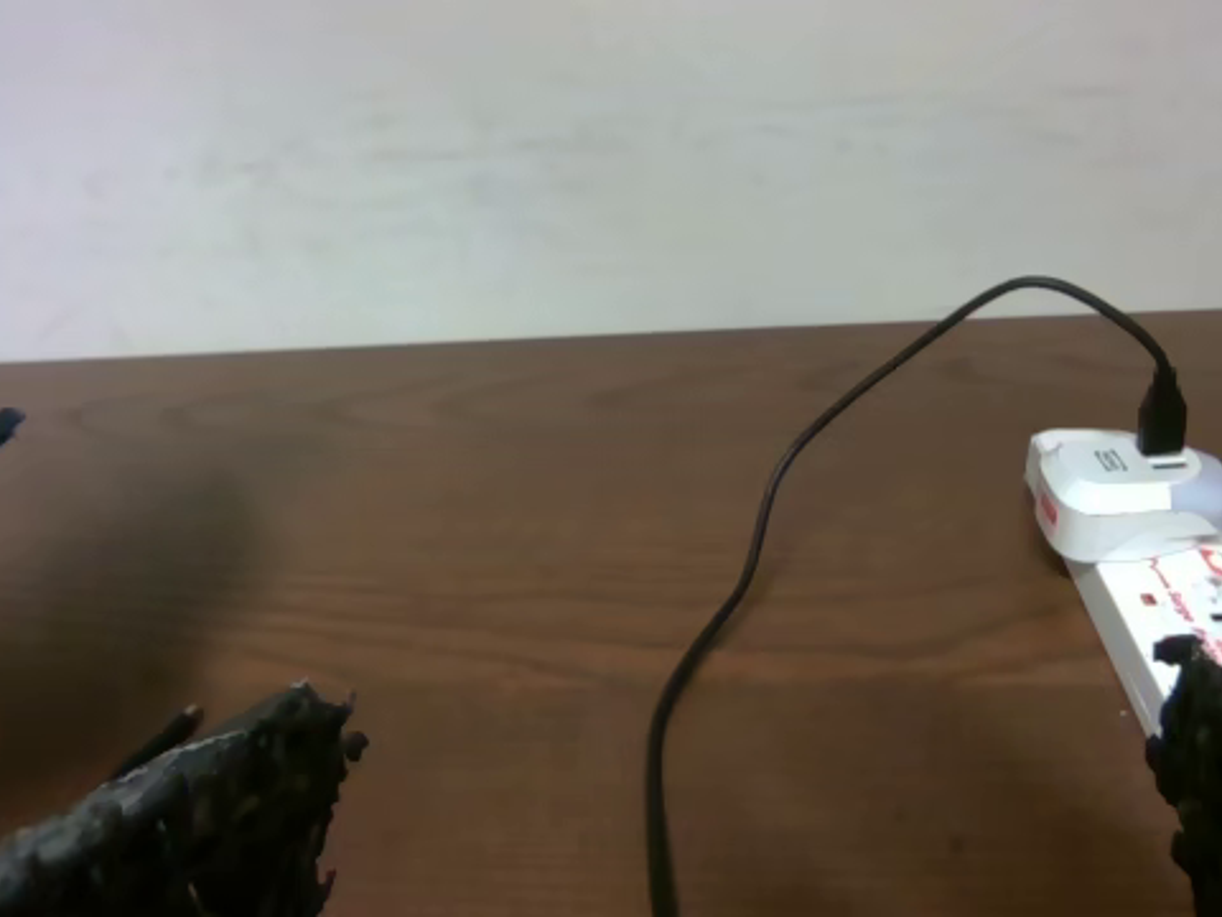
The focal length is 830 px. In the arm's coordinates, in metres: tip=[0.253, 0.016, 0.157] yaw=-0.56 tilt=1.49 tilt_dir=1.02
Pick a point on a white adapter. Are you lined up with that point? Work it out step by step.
White adapter: at (1131, 510)
Going straight down, the gripper lands: below the picture
Offset right in the picture ~ 0.147 m
Offset up in the picture ~ 0.202 m
Picture right, in the arm's axes = (cos(yaw), sin(yaw)) = (cos(-0.56), sin(-0.56)) = (0.847, -0.531)
Picture up, in the arm's axes = (-sin(yaw), cos(yaw)) = (0.531, 0.847)
Move = offset right * picture right + offset up * picture up = 0.147 * (0.847, -0.531) + 0.202 * (0.531, 0.847) = (0.232, 0.093) m
New position = tip + move = (0.253, 0.016) + (0.232, 0.093) = (0.485, 0.109) m
Length of the move = sqrt(0.232**2 + 0.093**2) = 0.250 m
Lined up (within 0.02 m)? 0.250 >= 0.02, so no
